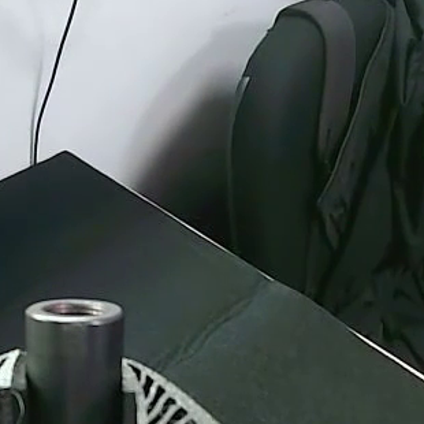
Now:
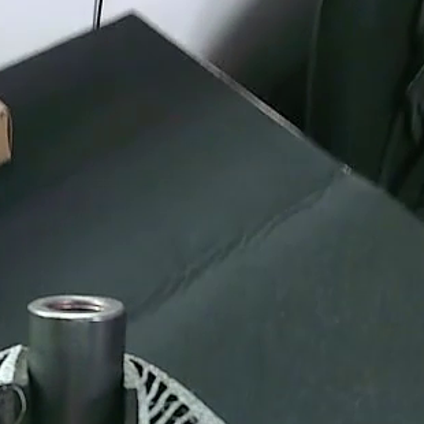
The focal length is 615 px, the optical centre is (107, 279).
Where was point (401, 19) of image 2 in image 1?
[301, 145]
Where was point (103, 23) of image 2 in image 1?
[39, 161]
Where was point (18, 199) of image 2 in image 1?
out of view
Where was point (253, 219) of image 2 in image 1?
[189, 329]
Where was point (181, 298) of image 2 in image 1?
hidden
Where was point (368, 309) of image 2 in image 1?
[302, 406]
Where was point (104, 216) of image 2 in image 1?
hidden
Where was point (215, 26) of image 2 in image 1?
[142, 159]
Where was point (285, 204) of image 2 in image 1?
[216, 313]
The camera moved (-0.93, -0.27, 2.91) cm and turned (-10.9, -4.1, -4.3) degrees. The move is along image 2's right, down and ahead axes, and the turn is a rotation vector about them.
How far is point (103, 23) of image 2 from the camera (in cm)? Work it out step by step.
Match in image 1: (39, 161)
Lens distortion: small
Without the rotation = (39, 161) rotated by (10.9, 4.1, 4.3) degrees = (95, 31)
Disparity in x = 95 − 103 = -8 px, too small to triangulate
Depth by eye ≈ 66.7 cm
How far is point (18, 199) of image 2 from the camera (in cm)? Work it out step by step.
Match in image 1: out of view, so can't triangulate
Depth by eye ≈ 52.1 cm
